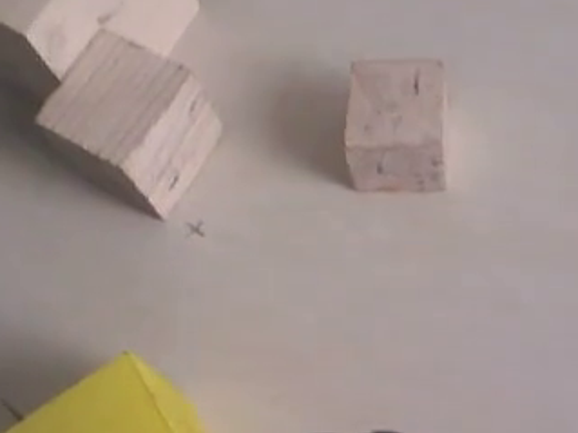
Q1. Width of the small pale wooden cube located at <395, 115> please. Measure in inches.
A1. 1.5 inches

